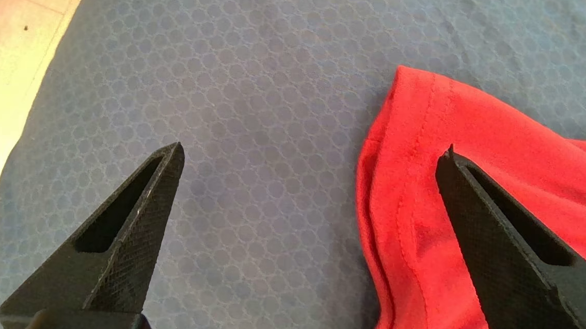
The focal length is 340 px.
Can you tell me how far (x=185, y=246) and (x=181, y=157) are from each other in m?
0.043

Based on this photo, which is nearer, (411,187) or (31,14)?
(411,187)

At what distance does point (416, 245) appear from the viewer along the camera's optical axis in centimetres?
13.3

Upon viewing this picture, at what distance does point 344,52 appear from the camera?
0.147 metres

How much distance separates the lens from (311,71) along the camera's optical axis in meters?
0.145

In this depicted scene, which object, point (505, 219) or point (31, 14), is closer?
point (505, 219)

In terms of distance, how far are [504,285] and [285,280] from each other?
0.080m

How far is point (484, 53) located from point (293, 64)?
84mm

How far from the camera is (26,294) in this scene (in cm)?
6.0

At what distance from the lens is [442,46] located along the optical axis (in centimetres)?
14.9

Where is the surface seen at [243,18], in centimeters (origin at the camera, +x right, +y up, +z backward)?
(-2.2, 6.5, -14.8)

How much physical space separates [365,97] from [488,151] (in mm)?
52

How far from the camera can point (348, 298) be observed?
13.8 centimetres

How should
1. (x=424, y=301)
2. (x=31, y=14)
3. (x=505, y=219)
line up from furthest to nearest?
1. (x=31, y=14)
2. (x=424, y=301)
3. (x=505, y=219)

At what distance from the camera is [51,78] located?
157mm

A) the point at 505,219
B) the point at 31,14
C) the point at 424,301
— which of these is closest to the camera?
the point at 505,219

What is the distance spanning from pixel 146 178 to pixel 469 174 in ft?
0.314

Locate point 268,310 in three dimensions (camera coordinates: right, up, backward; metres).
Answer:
(-0.010, -0.060, -0.136)

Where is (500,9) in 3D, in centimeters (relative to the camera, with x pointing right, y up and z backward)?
(9.2, 6.9, -15.1)

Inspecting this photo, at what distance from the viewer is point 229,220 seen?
13.8 cm

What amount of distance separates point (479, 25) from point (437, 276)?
110 millimetres

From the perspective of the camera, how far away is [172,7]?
150mm
